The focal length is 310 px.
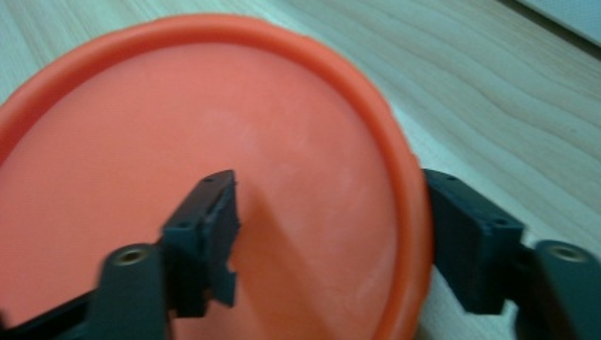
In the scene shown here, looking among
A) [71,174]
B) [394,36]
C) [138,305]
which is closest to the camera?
[138,305]

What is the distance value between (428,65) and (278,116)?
0.247 ft

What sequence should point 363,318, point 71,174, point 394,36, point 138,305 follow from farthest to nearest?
point 394,36 > point 71,174 > point 363,318 > point 138,305

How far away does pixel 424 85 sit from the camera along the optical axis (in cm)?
13.1

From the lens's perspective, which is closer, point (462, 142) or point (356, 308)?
point (356, 308)

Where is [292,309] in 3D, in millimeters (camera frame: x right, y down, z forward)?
(-2, 38, 84)

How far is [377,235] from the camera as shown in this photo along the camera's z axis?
0.09 metres

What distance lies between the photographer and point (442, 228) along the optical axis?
0.260 feet

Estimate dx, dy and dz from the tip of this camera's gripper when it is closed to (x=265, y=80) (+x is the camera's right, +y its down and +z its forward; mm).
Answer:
(-22, -40, 3)

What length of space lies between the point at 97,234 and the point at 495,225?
109 mm

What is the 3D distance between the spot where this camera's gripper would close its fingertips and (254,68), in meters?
0.05

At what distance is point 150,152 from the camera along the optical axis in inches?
4.20

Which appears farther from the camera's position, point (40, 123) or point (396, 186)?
point (40, 123)

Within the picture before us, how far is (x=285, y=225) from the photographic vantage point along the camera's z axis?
9.3cm

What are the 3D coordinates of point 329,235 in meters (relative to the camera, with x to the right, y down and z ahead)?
(0.009, 0.020, 0.091)

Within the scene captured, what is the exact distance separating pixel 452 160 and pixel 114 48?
0.453ft

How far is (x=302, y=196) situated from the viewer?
0.10 metres

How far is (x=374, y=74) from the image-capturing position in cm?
13.5

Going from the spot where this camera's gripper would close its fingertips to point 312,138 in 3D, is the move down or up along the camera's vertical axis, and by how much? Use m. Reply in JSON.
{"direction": "up", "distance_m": 0.017}

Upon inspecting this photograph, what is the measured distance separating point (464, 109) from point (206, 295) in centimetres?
11.7

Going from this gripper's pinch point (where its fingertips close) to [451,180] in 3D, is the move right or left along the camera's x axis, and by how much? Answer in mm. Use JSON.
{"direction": "right", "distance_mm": 33}

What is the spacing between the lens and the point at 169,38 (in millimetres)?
123

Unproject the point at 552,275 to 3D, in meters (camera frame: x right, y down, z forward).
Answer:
(0.044, 0.018, 0.053)

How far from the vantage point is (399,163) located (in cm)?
9.2

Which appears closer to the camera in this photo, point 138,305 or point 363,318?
point 138,305

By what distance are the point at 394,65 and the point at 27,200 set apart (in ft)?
0.49
